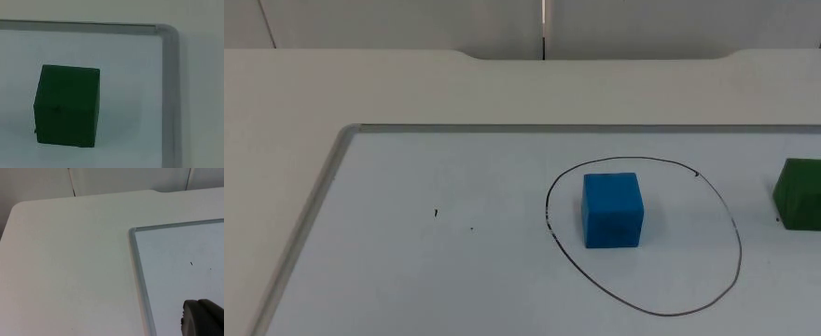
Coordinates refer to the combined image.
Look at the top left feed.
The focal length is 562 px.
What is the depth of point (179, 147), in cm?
48.5
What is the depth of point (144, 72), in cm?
54.7
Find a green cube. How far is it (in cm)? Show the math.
Location: (67, 105)
Endpoints: (63, 145), (69, 66)
Span in pixels = √((69 − 63)² + (145 − 66)²) = 79 px
Real span ≈ 6.7 cm
Distance from the camera = focal length × real span / span in pixels = 562 × 6.7 / 79 = 47.7 cm
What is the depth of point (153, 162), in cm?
47.3
